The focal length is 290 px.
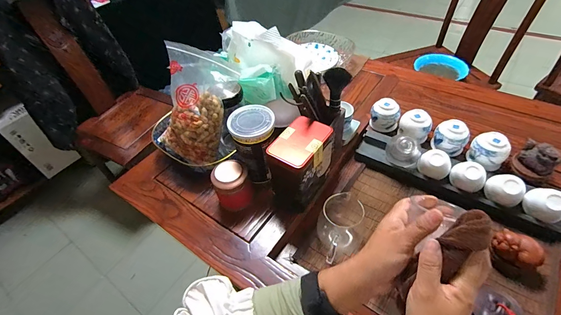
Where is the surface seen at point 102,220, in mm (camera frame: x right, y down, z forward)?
(-977, 346, 1589)

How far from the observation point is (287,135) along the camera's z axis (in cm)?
52.6

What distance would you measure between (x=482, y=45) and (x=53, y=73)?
1.895 m

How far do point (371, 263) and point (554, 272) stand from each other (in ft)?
1.295

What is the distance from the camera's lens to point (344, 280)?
346 millimetres

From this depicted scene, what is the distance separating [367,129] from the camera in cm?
72.8

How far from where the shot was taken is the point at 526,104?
73.2 cm

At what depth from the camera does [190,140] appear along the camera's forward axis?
0.598 meters

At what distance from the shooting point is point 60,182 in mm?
1622

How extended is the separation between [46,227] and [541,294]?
6.380 feet

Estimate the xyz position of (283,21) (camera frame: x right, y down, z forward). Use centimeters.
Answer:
(2.9, -115.7, 246.9)

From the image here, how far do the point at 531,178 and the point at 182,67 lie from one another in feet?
2.413

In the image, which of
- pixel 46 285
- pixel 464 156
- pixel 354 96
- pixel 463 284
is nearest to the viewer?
pixel 463 284

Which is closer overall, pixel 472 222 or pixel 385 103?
pixel 472 222

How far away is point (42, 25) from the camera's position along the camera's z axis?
1.115m

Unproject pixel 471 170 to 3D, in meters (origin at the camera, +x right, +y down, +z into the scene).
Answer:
(0.366, 0.026, 0.555)

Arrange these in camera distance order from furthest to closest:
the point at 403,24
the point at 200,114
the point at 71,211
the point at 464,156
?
the point at 403,24
the point at 71,211
the point at 464,156
the point at 200,114

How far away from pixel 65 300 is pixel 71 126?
2.710 feet

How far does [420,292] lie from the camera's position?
298 mm

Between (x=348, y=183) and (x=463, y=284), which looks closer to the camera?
(x=463, y=284)

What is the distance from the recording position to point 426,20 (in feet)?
7.481

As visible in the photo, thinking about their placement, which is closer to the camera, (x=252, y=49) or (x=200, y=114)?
(x=200, y=114)

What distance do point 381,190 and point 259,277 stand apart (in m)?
0.317
